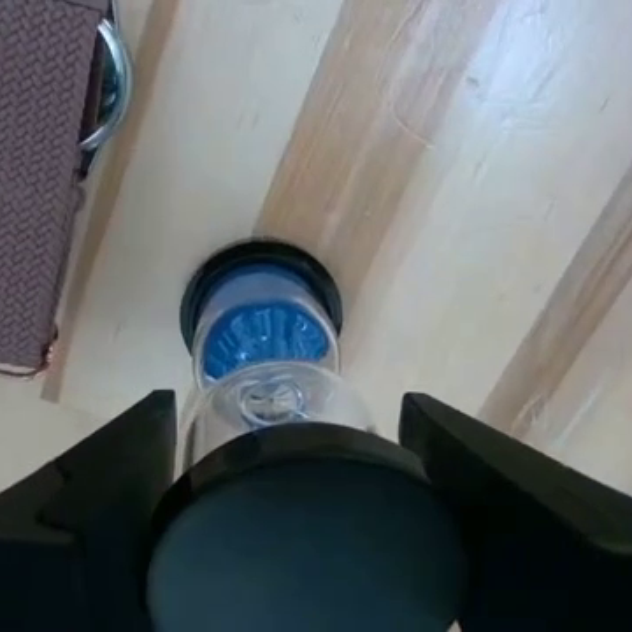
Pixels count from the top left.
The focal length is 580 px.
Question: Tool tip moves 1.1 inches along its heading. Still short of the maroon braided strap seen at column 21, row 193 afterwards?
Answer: yes

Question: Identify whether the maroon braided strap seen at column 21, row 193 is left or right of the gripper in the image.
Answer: That's left.

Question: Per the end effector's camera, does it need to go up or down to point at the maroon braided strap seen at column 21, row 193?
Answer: Up, in its own frame.

